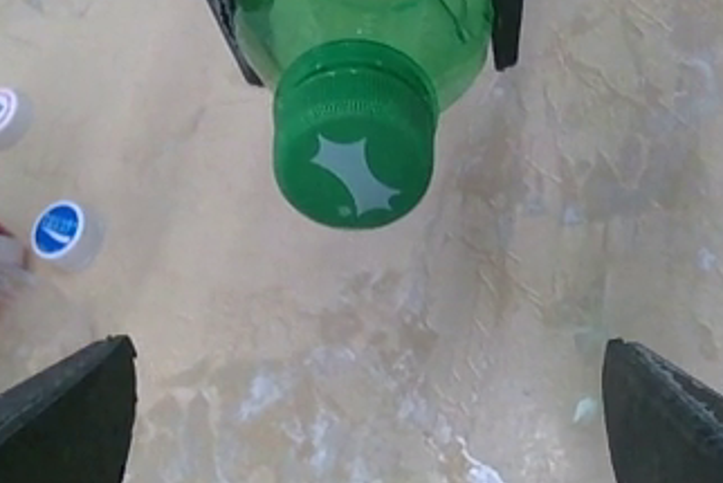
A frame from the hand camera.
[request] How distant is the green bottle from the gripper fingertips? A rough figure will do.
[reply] Approximately 7 cm
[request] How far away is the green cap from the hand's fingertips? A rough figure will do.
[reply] Approximately 4 cm
